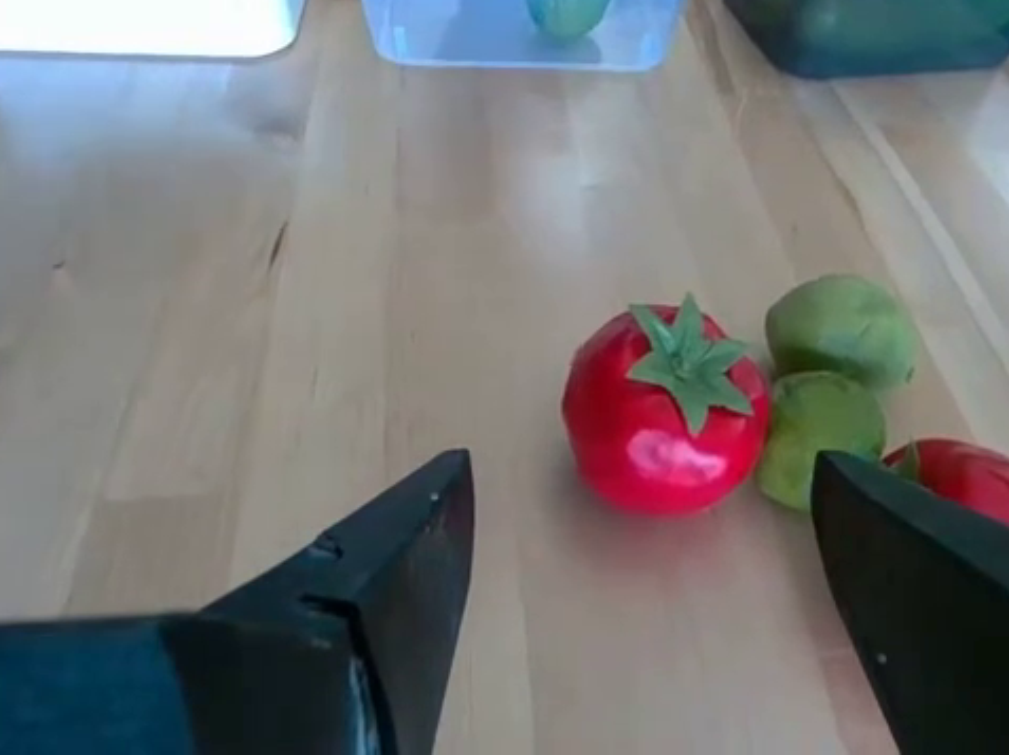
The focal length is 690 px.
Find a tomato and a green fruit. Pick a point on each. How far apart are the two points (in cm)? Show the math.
Tomato: at (669, 392), depth: about 20.5 cm
Green fruit: at (838, 324), depth: about 26.6 cm
Offset across the image: about 7.7 cm
Depth offset = 26.6 - 20.5 = 6.1 cm
Distance = sqrt(offset across the image^2 + depth offset^2) = sqrt(7.7^2 + 6.1^2) = 9.8 cm
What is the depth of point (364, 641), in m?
0.063
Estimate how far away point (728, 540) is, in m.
0.244
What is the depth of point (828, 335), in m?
0.267
